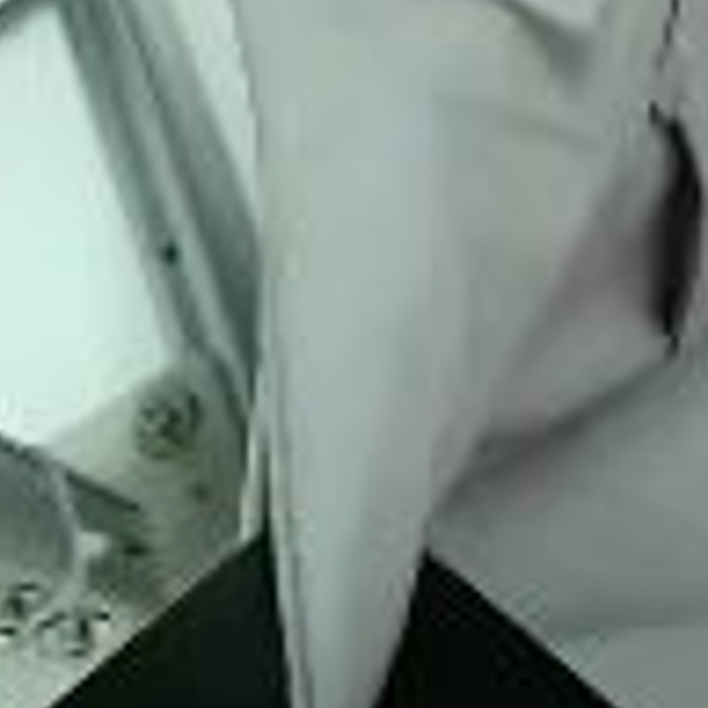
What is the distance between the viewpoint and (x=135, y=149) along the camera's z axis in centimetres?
53.0

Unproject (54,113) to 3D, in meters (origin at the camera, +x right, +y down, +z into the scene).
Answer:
(-0.099, -0.080, 0.553)

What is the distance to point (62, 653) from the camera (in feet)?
1.525

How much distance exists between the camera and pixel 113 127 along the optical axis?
21.12 inches

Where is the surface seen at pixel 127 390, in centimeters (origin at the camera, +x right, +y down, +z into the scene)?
(-6.7, 1.1, 49.5)

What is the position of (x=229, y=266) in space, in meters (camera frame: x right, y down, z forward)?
(-0.037, -0.026, 0.495)

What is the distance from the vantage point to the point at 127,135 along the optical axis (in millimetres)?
533

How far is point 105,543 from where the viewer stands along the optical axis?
441 millimetres

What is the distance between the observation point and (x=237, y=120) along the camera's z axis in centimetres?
51.1

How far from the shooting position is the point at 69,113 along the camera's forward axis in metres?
0.551

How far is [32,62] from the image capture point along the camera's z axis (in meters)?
0.568

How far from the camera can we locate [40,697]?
18.56 inches

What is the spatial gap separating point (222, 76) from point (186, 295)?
0.239 feet

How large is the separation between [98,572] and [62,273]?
0.124 metres
